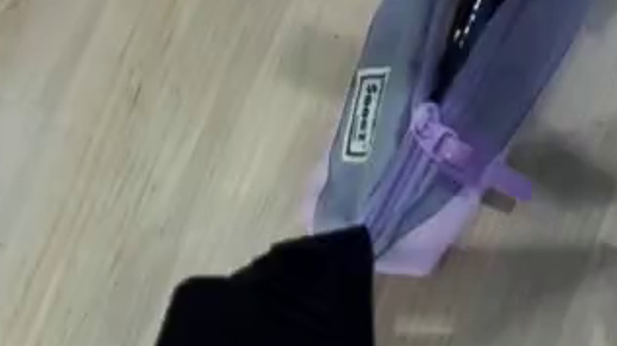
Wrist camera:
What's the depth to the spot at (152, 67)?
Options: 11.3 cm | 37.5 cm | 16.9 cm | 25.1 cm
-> 37.5 cm
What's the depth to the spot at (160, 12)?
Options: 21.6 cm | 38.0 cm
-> 38.0 cm
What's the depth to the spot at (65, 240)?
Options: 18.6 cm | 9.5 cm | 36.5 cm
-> 36.5 cm
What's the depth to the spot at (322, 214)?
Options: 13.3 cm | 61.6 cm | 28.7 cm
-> 28.7 cm
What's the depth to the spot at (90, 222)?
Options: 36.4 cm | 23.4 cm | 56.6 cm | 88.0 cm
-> 36.4 cm
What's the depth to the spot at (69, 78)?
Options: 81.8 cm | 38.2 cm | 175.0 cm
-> 38.2 cm
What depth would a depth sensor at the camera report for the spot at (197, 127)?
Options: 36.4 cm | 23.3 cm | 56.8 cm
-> 36.4 cm
